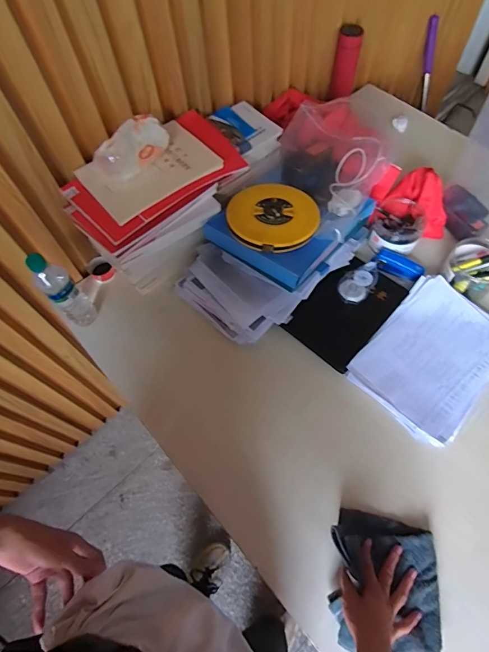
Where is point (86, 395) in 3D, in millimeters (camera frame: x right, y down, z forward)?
(-561, 245, 1368)

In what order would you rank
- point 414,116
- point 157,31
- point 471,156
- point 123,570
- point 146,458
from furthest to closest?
point 146,458
point 414,116
point 471,156
point 157,31
point 123,570

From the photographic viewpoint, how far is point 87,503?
56.33 inches

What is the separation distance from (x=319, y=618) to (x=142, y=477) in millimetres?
1003

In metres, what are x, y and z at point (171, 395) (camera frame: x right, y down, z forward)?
(-0.154, 0.148, 0.818)

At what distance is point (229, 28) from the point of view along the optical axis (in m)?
0.80

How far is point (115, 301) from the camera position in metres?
0.92

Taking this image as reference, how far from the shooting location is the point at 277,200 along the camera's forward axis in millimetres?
813

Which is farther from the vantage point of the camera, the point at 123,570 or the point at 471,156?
the point at 471,156

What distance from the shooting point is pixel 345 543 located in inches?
24.61

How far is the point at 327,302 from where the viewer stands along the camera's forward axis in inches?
33.65

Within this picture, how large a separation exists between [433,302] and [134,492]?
4.027ft

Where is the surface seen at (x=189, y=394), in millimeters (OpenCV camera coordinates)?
(-117, 145, 817)

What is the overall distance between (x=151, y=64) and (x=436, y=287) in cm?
73.8

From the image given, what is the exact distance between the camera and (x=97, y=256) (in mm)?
914

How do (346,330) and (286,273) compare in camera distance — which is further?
(346,330)

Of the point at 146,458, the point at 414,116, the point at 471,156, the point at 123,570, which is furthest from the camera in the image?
the point at 146,458

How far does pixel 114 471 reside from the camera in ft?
4.88

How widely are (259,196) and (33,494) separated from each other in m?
1.36

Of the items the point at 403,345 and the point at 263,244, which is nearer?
the point at 263,244

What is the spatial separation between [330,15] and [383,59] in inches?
17.89

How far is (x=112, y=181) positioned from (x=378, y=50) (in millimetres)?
1038

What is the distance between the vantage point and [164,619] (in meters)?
0.48
